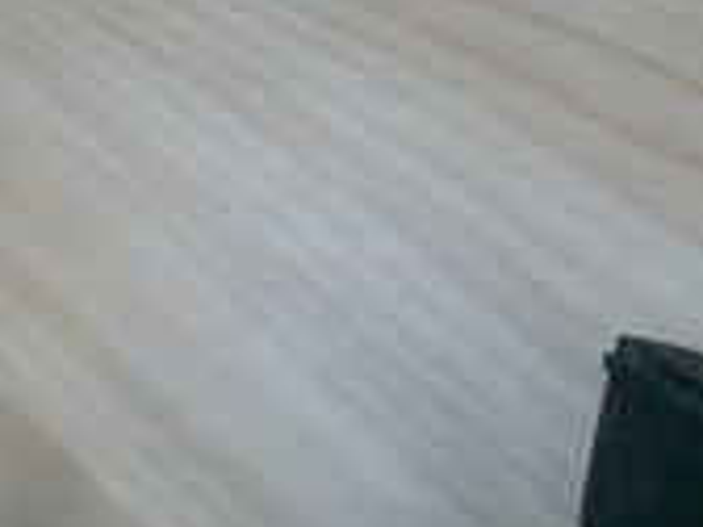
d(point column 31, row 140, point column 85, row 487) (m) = 0.073
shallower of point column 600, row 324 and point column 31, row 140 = point column 600, row 324
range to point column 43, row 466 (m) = 0.121
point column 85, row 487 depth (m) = 0.119
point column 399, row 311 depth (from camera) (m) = 0.138
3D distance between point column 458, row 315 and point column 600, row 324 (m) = 0.019
